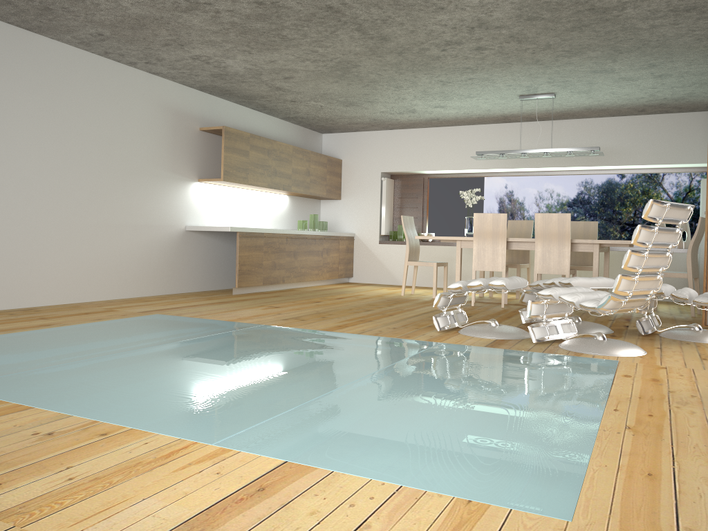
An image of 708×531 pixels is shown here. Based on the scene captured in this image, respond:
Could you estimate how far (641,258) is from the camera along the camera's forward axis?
12.2 feet

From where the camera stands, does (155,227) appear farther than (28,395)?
Yes

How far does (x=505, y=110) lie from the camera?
8.06 metres

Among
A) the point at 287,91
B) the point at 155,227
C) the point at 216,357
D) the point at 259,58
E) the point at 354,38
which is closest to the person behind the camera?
the point at 216,357

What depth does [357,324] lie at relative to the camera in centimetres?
496

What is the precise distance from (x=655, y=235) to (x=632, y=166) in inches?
201

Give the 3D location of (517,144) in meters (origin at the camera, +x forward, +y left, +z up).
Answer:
(8.84, -2.36, 1.48)

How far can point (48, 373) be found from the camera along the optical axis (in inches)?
115

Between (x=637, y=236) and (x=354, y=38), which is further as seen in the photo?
(x=354, y=38)

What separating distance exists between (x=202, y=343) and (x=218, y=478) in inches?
87.3

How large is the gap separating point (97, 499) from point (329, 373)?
1.65 m

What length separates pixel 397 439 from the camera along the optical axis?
6.87 feet

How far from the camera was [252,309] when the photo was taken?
581 centimetres

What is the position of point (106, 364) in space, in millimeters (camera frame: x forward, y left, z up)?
(3166, 1277, -607)

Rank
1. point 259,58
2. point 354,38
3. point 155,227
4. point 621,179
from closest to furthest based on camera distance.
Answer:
point 354,38, point 259,58, point 155,227, point 621,179

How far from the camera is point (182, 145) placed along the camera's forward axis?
721 centimetres

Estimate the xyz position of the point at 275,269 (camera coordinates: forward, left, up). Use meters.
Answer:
(7.91, 1.01, -0.30)

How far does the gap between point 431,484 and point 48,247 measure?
197 inches

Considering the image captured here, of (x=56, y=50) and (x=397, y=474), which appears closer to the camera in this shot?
(x=397, y=474)

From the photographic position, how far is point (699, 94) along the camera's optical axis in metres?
6.96

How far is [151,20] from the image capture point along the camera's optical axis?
5058 millimetres

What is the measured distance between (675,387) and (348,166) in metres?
7.49

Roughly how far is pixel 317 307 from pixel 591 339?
9.36 feet
